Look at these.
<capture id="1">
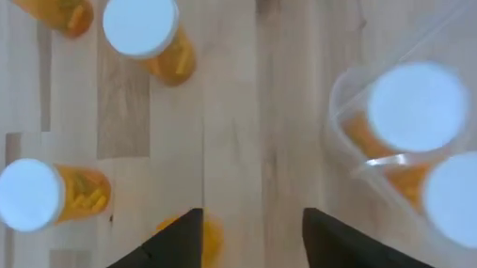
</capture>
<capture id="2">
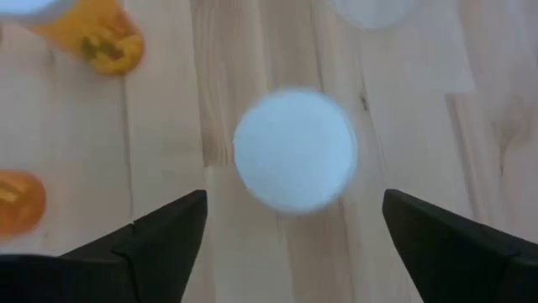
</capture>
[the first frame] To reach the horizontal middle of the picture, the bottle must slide right.
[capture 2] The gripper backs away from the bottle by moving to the right.
